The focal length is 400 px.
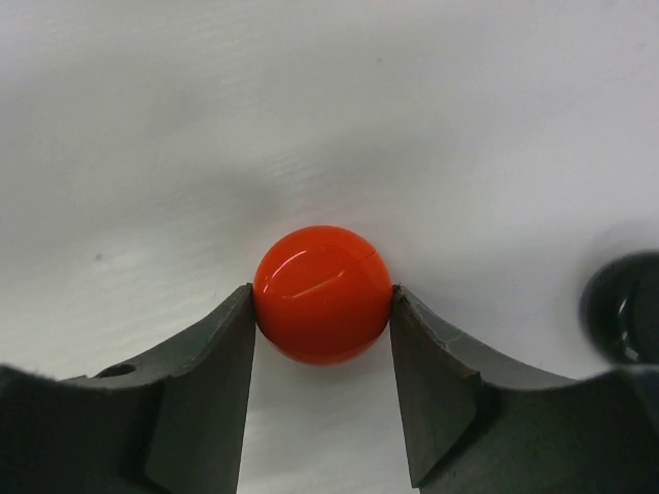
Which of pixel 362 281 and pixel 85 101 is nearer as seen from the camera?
pixel 362 281

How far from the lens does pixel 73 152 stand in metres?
0.152

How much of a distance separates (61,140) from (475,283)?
167mm

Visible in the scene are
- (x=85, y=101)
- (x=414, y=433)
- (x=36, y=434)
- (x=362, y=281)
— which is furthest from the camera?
(x=85, y=101)

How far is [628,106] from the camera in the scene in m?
0.158

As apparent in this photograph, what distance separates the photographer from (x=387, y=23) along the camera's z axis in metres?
0.156

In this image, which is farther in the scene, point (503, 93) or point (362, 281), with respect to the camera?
point (503, 93)

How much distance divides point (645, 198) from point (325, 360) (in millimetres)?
140

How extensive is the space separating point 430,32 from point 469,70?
0.021 m

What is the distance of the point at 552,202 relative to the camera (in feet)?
0.512

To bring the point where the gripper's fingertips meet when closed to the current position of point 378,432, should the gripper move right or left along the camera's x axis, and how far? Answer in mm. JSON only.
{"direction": "right", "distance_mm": 20}

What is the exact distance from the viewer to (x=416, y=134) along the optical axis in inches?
6.12

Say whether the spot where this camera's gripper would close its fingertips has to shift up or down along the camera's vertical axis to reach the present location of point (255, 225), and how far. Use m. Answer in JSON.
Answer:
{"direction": "up", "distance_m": 0.025}

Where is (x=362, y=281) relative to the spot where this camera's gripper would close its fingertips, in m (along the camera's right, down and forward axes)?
(0.013, -0.006, -0.018)

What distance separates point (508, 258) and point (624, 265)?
0.040 m

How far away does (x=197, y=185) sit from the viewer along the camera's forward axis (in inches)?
6.00

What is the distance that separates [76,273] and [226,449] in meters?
0.095

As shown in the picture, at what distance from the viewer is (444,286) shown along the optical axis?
0.154 m

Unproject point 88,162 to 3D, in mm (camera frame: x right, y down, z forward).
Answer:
(-92, -33, 152)

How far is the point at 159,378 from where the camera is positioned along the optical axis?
0.215 feet

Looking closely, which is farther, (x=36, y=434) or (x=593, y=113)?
(x=593, y=113)

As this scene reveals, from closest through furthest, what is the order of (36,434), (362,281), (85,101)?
(36,434) < (362,281) < (85,101)

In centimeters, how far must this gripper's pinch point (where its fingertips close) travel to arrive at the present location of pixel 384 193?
4.4

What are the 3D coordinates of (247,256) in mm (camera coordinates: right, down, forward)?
(-31, 3, 152)

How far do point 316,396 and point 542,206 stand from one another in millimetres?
114

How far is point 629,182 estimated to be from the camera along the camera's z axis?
157mm

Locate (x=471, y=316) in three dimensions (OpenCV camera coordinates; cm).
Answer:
(5.4, 2.6, 15.4)
